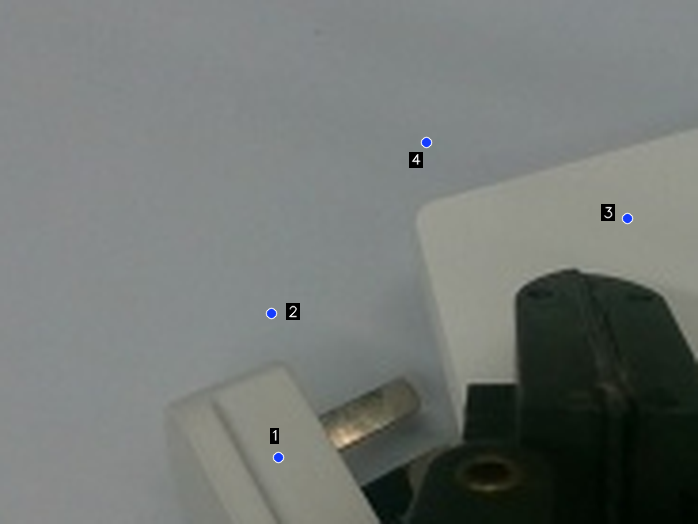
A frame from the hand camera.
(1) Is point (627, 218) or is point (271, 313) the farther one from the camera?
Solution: Point (271, 313)
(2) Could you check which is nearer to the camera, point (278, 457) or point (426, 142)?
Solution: Point (278, 457)
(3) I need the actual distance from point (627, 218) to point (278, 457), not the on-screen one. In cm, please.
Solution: 5.9 cm
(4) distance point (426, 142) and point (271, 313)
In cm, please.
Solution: 4.3 cm
